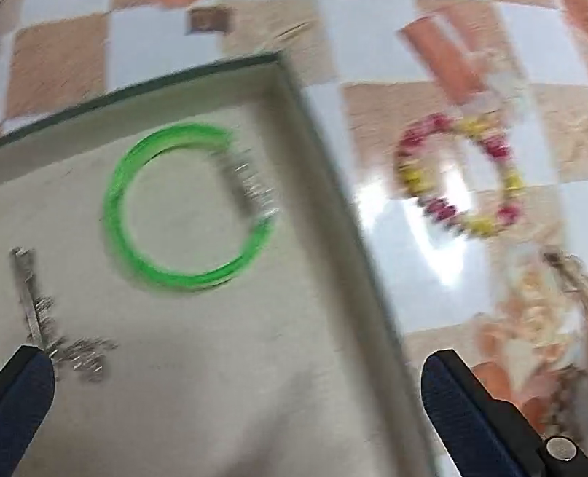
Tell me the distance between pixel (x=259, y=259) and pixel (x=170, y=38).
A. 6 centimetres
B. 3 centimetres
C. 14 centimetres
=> C
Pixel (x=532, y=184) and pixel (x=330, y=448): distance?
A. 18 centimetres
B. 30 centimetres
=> A
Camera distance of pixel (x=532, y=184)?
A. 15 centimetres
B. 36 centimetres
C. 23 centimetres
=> C
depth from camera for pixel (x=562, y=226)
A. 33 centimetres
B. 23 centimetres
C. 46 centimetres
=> B
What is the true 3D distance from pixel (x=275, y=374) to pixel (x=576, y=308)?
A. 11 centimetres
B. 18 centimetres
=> B
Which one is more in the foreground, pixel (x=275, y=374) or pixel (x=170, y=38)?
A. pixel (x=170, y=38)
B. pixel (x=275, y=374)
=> B
